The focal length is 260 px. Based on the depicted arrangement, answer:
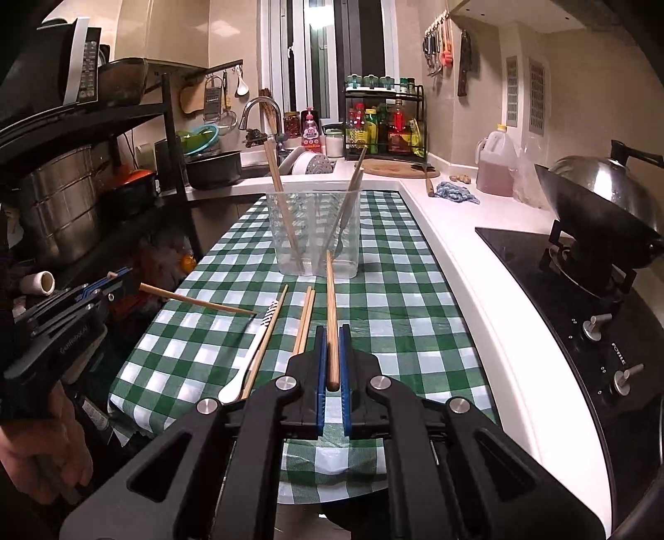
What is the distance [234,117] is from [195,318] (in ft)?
4.290

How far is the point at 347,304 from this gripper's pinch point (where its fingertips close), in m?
0.251

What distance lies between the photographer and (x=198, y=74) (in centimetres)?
101.3

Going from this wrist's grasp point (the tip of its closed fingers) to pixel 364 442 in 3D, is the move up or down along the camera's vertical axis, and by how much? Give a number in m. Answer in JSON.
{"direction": "down", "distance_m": 0.128}

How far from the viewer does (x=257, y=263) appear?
486 mm

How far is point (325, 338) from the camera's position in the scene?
0.109m

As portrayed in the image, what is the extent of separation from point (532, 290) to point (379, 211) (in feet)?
1.586

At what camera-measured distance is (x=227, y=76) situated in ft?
3.403

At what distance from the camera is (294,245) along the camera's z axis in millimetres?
420

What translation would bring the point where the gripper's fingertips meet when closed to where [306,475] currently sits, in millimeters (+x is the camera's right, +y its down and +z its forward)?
(-24, 152, 51)

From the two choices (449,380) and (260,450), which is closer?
(260,450)

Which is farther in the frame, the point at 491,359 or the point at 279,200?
the point at 279,200

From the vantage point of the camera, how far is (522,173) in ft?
2.032

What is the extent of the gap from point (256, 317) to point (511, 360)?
33.5cm

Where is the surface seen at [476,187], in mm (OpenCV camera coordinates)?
(509, -295, 756)

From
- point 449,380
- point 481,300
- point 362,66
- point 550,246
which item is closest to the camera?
point 449,380

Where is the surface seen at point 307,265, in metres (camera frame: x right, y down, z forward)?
(-0.041, -0.012, 0.435)

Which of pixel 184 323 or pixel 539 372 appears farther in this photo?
pixel 184 323

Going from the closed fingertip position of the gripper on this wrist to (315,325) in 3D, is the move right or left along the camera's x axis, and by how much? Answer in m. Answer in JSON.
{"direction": "left", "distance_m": 0.024}

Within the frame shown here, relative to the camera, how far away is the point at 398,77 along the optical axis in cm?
105.6

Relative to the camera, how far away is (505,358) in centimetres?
20.7

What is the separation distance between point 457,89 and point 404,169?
39.7cm

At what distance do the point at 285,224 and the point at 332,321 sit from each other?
298 mm

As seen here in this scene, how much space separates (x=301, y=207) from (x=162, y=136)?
1.273 m

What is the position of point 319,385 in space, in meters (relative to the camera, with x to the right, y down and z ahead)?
(-0.004, 0.037, 0.079)

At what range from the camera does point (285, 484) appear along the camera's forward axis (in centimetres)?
17.5

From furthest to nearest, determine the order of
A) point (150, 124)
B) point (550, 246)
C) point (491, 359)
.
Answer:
point (150, 124) → point (550, 246) → point (491, 359)
